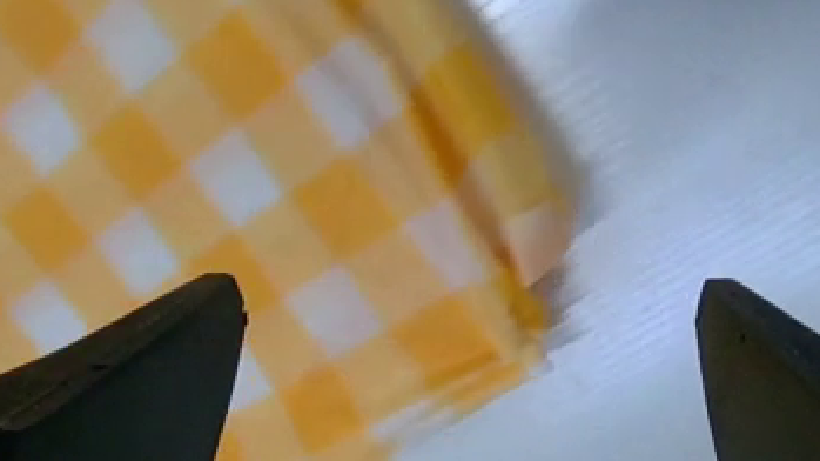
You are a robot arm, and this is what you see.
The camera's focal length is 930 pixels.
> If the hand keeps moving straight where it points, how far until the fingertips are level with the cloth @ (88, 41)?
Roughly 5.1 inches ahead of the tips.
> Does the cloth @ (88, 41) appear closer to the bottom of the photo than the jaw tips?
No.
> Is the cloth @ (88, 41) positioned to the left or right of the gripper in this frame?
left
